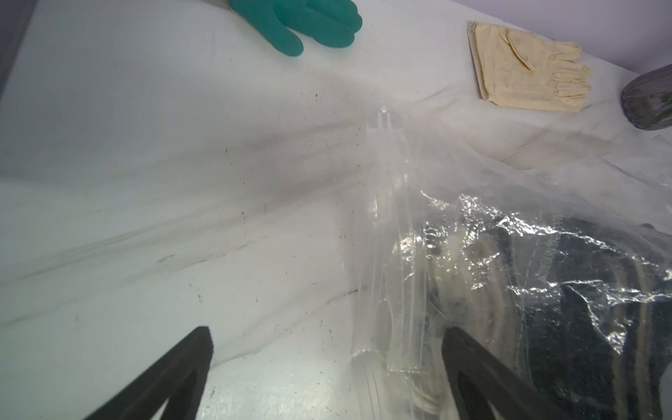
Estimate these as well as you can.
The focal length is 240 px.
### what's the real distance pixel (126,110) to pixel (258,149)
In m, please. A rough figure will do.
0.14 m.

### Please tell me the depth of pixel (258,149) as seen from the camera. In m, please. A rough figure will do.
0.27 m.

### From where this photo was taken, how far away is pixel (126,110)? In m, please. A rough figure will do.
0.25 m.

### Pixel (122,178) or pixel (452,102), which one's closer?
Pixel (122,178).

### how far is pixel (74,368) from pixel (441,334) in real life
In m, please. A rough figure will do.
0.36 m.

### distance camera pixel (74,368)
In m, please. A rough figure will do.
0.20 m.

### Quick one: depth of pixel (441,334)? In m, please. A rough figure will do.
0.28 m.

